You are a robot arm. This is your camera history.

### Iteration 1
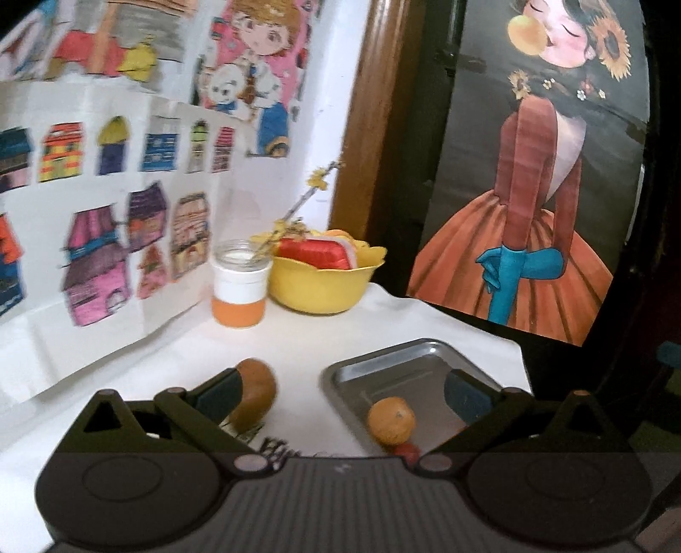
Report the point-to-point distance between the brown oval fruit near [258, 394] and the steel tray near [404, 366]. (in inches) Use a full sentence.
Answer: A string stretched from the brown oval fruit near [258, 394] to the steel tray near [404, 366] would measure 8.4 inches.
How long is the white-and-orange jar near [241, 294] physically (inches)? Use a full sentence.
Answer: The length of the white-and-orange jar near [241, 294] is about 4.9 inches.

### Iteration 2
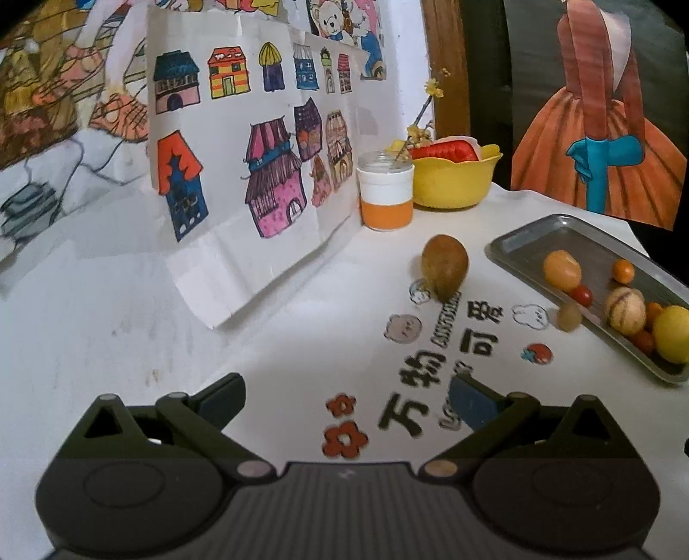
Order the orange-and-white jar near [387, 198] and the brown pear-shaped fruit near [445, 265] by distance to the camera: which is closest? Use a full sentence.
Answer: Looking at the orange-and-white jar near [387, 198] and the brown pear-shaped fruit near [445, 265], the camera sits closer to the brown pear-shaped fruit.
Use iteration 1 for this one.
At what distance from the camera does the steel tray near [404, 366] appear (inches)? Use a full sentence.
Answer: The depth at the steel tray near [404, 366] is 16.2 inches.
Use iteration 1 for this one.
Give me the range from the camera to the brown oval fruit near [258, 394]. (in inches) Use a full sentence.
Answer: Relative to the camera, the brown oval fruit near [258, 394] sits at a depth of 10.6 inches.
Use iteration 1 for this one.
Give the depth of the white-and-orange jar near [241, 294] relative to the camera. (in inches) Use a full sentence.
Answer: The white-and-orange jar near [241, 294] lies at roughly 15.8 inches from the camera.
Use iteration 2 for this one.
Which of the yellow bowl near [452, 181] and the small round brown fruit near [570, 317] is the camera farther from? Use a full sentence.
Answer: Given the yellow bowl near [452, 181] and the small round brown fruit near [570, 317], the farther one from the lens is the yellow bowl.
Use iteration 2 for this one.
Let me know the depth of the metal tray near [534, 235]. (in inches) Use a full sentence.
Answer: Looking through the camera, the metal tray near [534, 235] is about 15.8 inches away.
